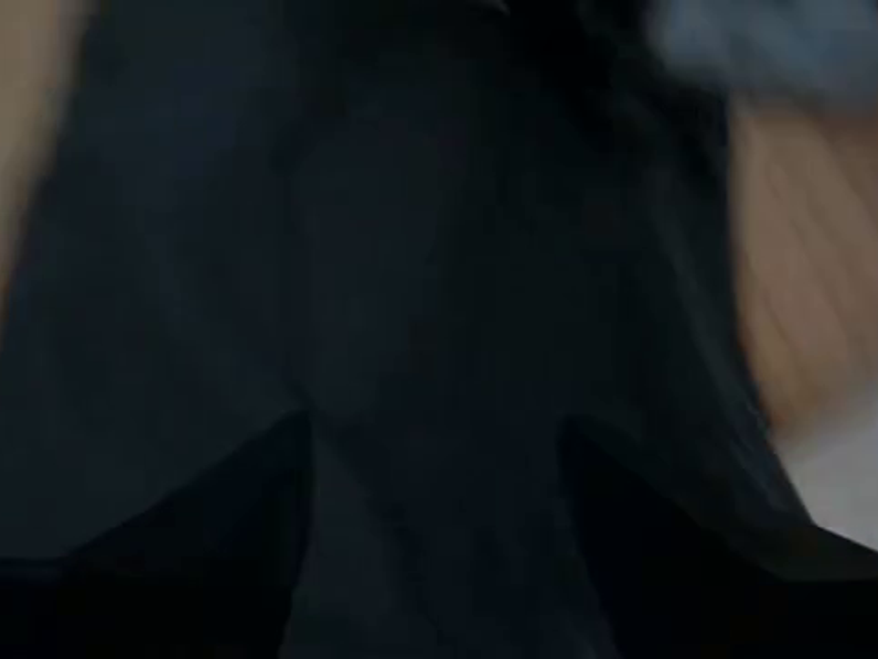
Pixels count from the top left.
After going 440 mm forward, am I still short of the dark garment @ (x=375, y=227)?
no
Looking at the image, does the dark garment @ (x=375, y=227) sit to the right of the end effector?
no
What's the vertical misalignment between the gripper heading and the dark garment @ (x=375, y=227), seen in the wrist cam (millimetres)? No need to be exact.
up by 3 mm
